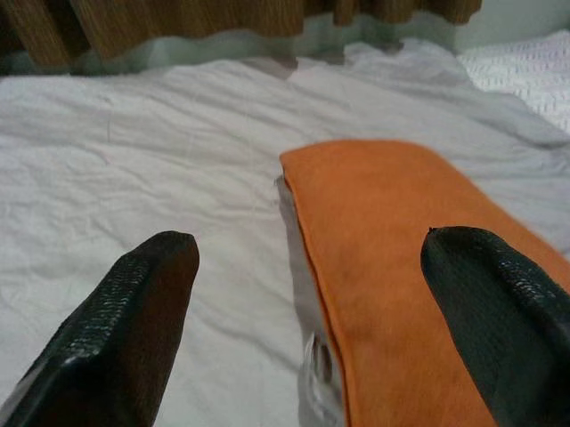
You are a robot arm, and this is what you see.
What's the as-the-crow-flies distance from the surface at (284,293) to the surface at (165,200)? Around 25.2 cm, point to point.
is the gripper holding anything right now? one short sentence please no, the fingers are open and it doesn't seem to be holding anything.
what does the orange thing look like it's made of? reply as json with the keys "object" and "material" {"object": "orange thing", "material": "fabric"}
closest to cam between the surface at (284,293) and the spot seen at (402,259)? I'd say the spot seen at (402,259).
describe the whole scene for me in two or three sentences a wrinkled white sheet covers most of the view, with an orange piece of cloth lying on the right side. brown curtain-like fabric hangs along the top edge, and there's a white textured item in the top right corner. two dark gripper fingers poke in from the bottom left and right.
